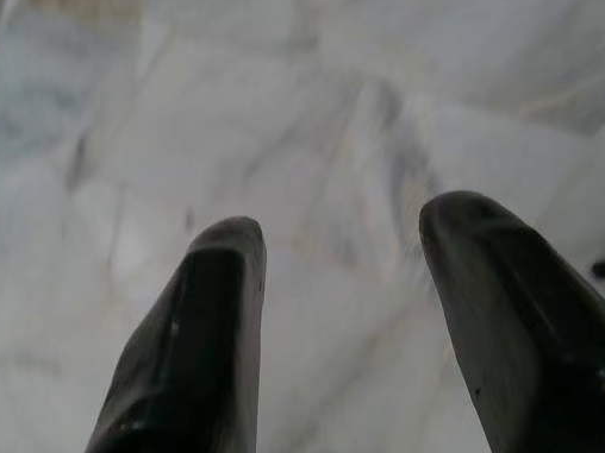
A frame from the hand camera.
**Question:** Tell me how far into the scene the point at <387, 287> sits, measured from the camera. Give it in centimetres.
**Answer:** 68.7 centimeters.

**Question:** The point at <342, 224> is how far from the point at <178, 170>, in centimetres?
**Answer:** 30.2 centimeters.

**Question:** Quick one: depth of the point at <113, 125>, in centimetres?
**Answer:** 86.1 centimeters.

**Question:** Is the point at <356, 277> in front of the point at <235, 0>, as seen from the camera? Reply YES or NO.
**Answer:** YES.

